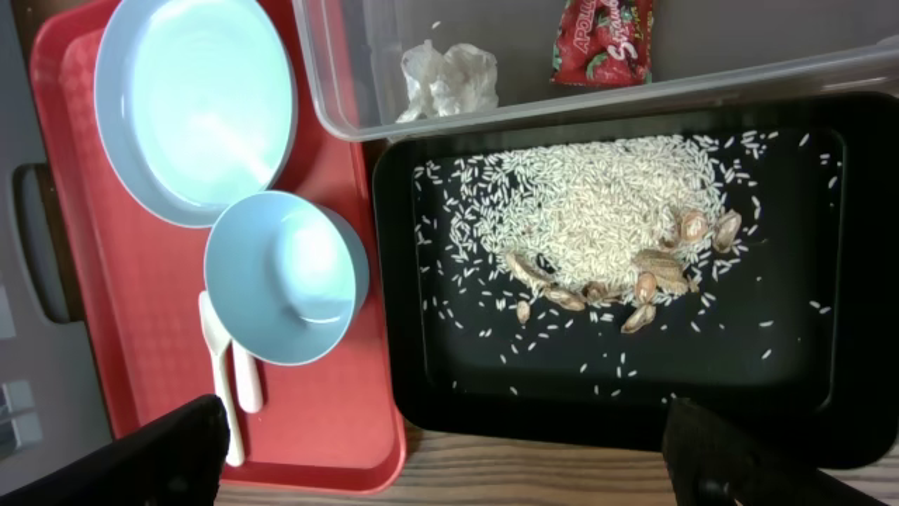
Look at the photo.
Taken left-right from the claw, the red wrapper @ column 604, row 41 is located 8.9 centimeters right.
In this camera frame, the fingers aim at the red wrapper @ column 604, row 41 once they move up.
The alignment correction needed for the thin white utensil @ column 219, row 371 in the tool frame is 19.3 centimeters left and 18.1 centimeters down.
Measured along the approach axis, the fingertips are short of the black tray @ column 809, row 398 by 13.3 centimeters.
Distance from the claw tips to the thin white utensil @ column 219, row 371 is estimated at 35.4 centimeters.
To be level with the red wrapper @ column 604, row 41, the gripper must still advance 21.1 centimeters.
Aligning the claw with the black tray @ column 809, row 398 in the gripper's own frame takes 21.1 centimeters right and 11.5 centimeters down.
